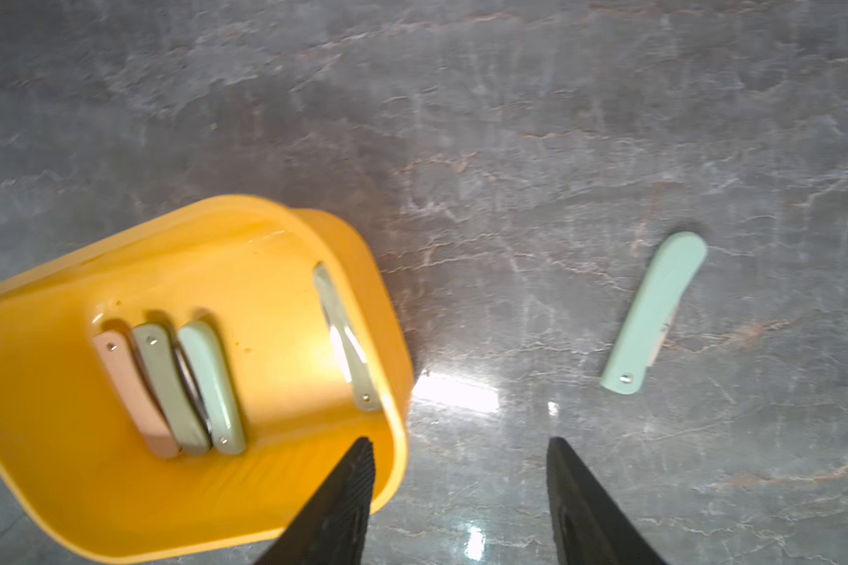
The pale green fruit knife at [683, 250]: lateral and vertical shift needed to align the TCP?
A) 122 millimeters left; 20 millimeters up B) 122 millimeters right; 20 millimeters up
Answer: B)
